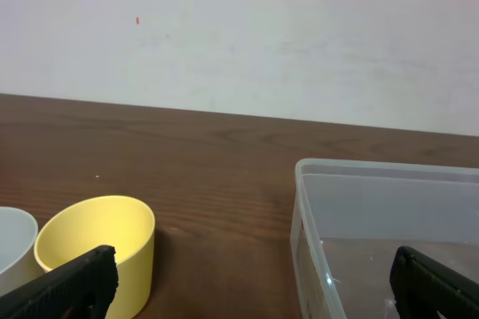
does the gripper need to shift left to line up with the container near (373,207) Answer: no
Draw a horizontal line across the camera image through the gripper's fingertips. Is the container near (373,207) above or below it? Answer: above
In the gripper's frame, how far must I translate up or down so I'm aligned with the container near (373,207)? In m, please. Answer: 0.111 down
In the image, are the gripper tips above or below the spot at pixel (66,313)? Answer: above
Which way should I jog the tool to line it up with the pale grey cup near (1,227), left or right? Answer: left
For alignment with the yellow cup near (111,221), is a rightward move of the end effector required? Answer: no
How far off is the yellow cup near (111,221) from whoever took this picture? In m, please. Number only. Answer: 0.239
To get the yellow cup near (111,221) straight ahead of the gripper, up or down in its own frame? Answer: down
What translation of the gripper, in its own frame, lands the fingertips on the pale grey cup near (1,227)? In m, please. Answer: 0.189 left; 0.069 down; 0.100 forward
